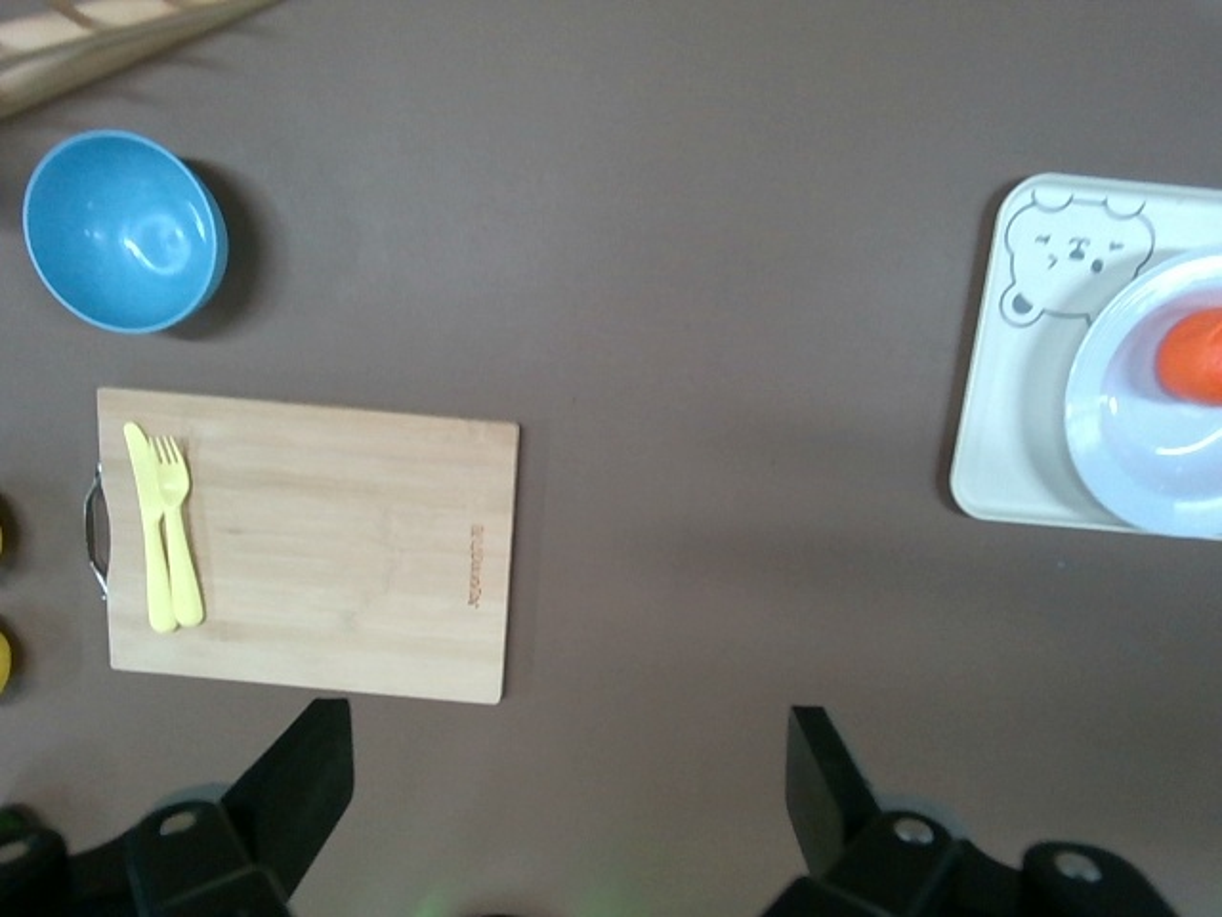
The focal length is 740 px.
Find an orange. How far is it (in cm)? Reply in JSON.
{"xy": [1190, 352], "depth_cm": 53.9}
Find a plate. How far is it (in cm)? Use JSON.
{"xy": [1142, 444], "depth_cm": 59.1}
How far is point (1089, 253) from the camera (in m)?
0.56
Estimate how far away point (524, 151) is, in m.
0.55
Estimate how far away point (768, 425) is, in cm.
59.0
